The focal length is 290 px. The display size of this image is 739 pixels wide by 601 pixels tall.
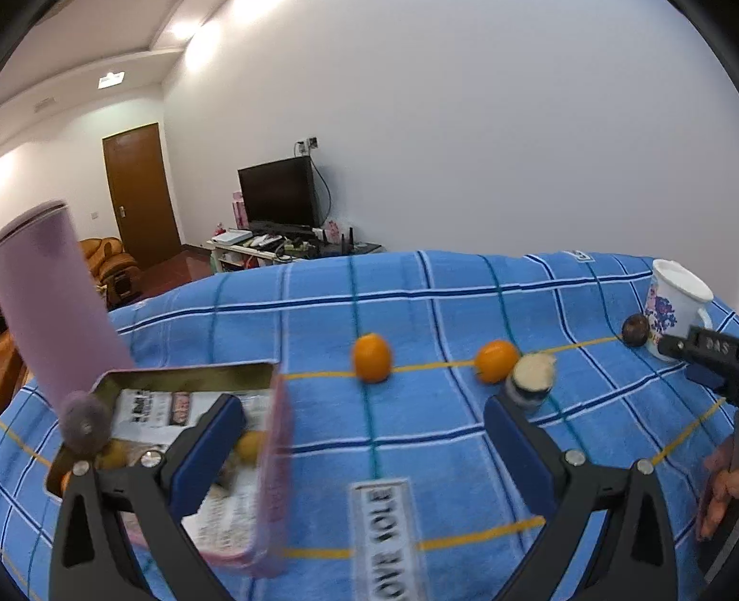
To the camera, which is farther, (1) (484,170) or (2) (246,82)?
(2) (246,82)

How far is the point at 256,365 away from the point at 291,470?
0.277 ft

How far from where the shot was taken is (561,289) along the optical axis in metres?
0.291

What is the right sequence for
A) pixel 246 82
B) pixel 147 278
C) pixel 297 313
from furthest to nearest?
pixel 147 278, pixel 246 82, pixel 297 313

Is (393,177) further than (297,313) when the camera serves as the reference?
Yes

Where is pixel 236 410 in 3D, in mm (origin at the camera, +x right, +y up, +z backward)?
(-50, -41, -96)

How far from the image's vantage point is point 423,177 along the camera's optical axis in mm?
1309

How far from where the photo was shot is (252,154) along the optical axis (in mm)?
1967

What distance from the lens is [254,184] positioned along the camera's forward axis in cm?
185.2

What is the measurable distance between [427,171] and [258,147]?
1.384m

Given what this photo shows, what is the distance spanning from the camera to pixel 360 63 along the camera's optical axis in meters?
1.169

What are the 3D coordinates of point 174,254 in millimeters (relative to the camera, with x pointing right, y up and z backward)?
(-2902, 718, -3627)

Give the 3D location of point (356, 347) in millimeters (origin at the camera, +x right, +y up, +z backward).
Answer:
(-11, -40, -243)

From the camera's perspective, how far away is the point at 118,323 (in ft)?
1.045

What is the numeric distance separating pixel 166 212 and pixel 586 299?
4611 mm

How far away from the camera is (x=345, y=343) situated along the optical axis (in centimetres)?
28.1

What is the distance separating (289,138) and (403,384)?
1927 millimetres

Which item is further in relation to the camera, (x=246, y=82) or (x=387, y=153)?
(x=246, y=82)

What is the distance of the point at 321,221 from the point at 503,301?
5.366 feet

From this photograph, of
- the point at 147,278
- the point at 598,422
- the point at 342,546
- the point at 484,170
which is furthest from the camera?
the point at 147,278

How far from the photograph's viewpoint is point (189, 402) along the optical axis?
0.717 feet

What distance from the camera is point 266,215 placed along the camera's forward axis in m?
1.922

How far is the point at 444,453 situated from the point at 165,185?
4.613 meters
